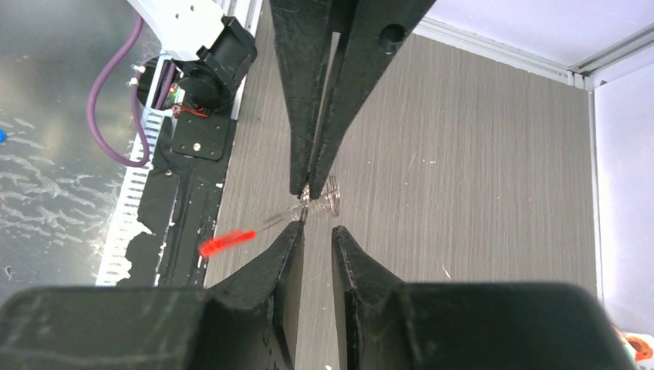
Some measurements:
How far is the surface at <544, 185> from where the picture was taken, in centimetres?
about 63.6 centimetres
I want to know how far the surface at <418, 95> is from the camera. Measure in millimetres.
about 596 millimetres
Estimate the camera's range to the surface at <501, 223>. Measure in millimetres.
about 595 millimetres
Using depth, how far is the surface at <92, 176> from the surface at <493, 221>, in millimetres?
about 632 millimetres
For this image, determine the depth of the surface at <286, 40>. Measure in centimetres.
about 10.2 centimetres
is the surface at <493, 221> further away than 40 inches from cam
nope
